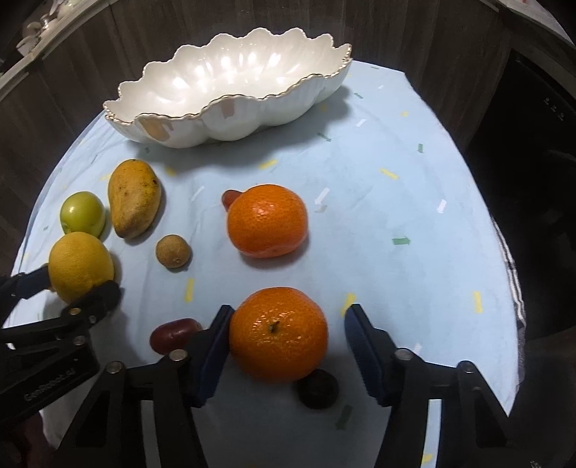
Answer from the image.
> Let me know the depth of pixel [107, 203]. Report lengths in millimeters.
177
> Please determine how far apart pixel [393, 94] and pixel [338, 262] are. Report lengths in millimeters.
248
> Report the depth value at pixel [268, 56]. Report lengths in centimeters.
27.0
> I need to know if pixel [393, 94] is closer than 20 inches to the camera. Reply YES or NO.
YES
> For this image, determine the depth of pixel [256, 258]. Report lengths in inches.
5.1
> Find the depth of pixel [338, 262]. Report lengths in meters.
0.136
